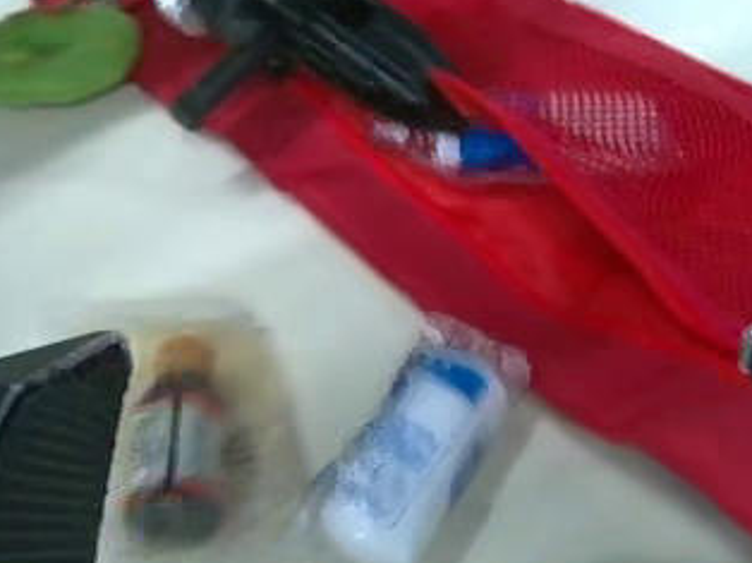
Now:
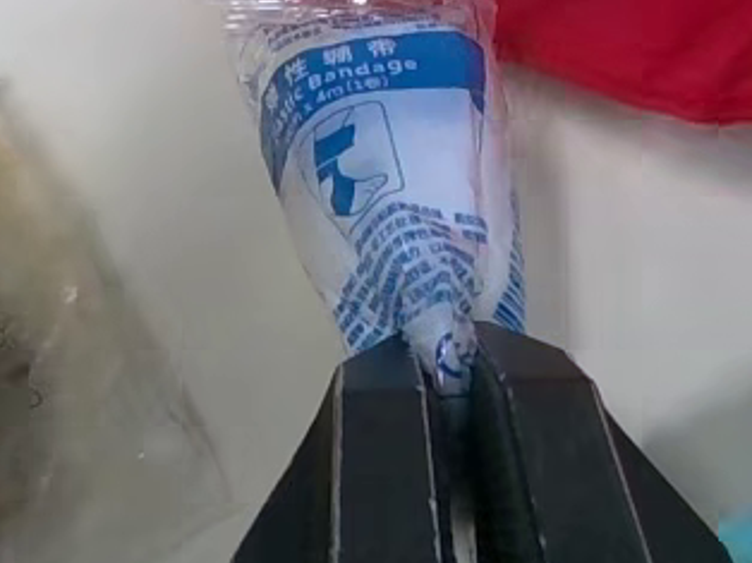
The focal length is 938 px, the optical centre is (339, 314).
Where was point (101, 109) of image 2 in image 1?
[321, 354]
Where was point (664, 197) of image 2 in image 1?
[577, 469]
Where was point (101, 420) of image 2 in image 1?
[285, 493]
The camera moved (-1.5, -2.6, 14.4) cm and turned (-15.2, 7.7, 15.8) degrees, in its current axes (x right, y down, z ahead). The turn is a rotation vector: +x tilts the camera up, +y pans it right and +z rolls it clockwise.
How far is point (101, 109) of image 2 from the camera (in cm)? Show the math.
Same point in image 1: (321, 354)
Lens distortion: small
Corrected for the turn = (321, 354) rotated by (15.2, -7.7, -15.8) degrees = (170, 125)
Disparity in x = 170 - 101 = 69 px
Pixels from centre = 170 - 339 = -169 px
Depth = (focal length * move right - pixels from centre * move ahead) / disparity = (938 * (-1.5) - (-169) * 14.4) / 69 = (-1407 - (-2433.6)) / 69 = 1026.6 / 69 = 14.9 cm
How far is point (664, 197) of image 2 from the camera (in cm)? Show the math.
Same point in image 1: (577, 469)
Lens distortion: small
Corrected for the turn = (577, 469) rotated by (15.2, -7.7, -15.8) degrees = (446, 169)
Disparity in x = 446 - 664 = -218 px
Pixels from centre = 446 - 339 = 107 px
Depth = (focal length * move right - pixels from centre * move ahead) / disparity = (938 * (-1.5) - 107 * 14.4) / (-218) = (-1407 - 1540.8) / (-218) = -2947.8 / (-218) = 13.5 cm
